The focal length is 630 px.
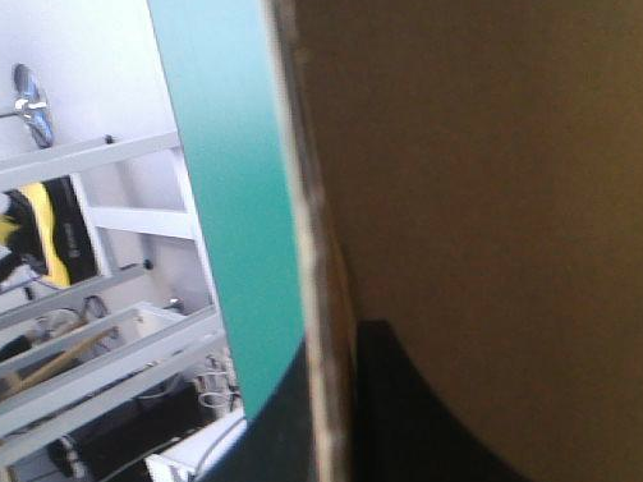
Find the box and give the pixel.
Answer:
(515, 120)

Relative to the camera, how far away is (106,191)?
2391 mm

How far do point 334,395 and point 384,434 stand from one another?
1.2 centimetres

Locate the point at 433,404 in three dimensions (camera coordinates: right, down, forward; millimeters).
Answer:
(15, 22, 88)

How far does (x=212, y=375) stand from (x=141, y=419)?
1.002ft

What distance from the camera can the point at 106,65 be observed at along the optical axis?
2.10m

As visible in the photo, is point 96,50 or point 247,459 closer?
point 247,459

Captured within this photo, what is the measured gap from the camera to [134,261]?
243.9 centimetres

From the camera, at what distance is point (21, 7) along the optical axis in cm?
245.1

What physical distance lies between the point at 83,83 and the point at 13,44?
0.61 meters

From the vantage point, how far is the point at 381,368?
0.10 meters

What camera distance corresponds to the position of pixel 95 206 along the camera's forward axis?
2386mm

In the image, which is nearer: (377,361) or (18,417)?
(377,361)

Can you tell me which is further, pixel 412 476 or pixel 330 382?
pixel 330 382

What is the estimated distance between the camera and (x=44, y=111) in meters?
2.60

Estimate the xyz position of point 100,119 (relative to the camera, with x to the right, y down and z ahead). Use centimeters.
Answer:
(-78.0, -43.1, 225.1)

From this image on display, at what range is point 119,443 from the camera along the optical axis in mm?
2236

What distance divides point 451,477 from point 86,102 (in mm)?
2446
